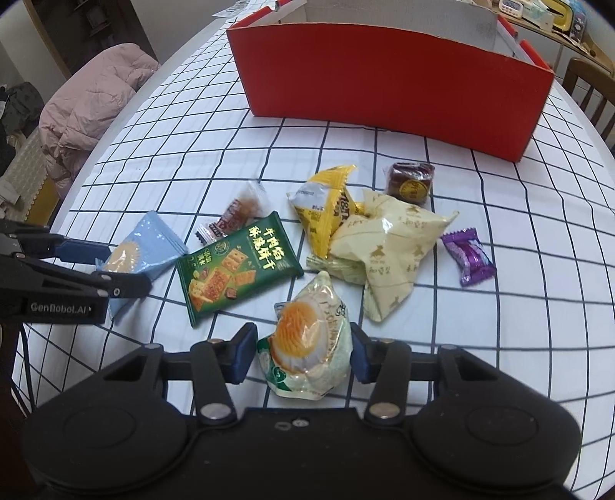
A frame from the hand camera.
The range from the camera to pixel [440, 105] is 198 mm.
The range from the camera to pixel [107, 202] is 267 mm.
The range from the camera to pixel [111, 140] is 333 mm.
